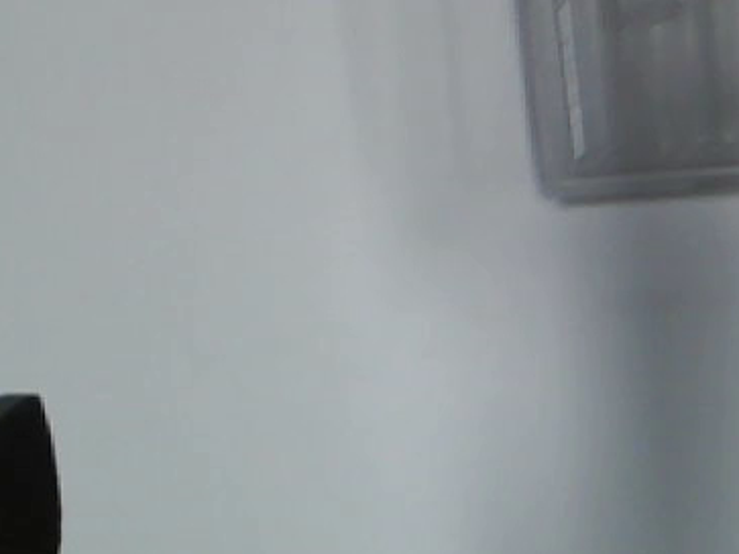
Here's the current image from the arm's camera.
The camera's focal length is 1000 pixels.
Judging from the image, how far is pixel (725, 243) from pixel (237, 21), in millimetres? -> It's about 198 mm.
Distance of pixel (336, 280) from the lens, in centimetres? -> Its depth is about 38.0 cm.
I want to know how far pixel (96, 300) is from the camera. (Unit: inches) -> It's about 15.6 in away.
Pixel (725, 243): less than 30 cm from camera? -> No
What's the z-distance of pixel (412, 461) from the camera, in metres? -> Estimated at 0.383 m.
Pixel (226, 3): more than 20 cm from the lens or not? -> Yes
